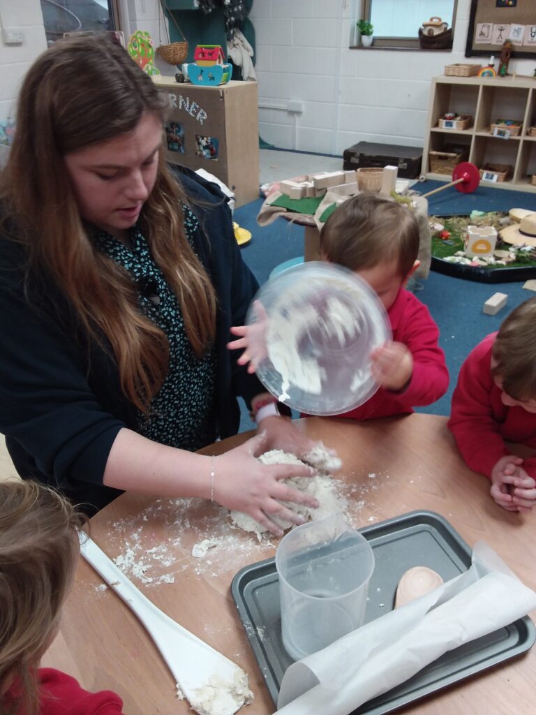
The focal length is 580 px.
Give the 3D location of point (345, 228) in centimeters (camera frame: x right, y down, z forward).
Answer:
(15, -25, 114)

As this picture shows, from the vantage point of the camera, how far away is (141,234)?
0.98 m

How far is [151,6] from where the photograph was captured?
4.47 metres

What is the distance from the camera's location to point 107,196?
841 millimetres

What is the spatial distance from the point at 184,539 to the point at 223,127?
11.2 ft

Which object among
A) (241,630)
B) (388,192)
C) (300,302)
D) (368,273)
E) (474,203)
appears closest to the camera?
(241,630)

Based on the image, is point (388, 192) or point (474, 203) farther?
point (474, 203)

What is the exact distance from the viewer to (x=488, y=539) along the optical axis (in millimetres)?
831

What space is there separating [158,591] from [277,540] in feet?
0.58

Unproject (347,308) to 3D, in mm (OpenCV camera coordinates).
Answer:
(115, -71, 847)

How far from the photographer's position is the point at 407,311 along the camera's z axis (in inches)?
45.9

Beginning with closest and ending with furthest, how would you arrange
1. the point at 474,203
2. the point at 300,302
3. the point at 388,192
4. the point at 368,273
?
the point at 300,302 → the point at 368,273 → the point at 388,192 → the point at 474,203

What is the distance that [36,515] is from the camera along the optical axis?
0.56 metres

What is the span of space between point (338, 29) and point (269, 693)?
16.3ft

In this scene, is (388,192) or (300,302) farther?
(388,192)

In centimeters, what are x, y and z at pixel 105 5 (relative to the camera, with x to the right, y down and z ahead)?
(-119, -256, 425)

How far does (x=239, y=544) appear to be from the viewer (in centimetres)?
83

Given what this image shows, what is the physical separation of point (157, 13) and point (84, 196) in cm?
449

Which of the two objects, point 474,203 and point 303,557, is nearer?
point 303,557

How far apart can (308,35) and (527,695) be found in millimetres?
5076

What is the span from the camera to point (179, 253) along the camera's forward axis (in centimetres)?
100

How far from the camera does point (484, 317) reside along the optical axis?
105 inches

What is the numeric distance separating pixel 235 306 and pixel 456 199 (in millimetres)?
3293
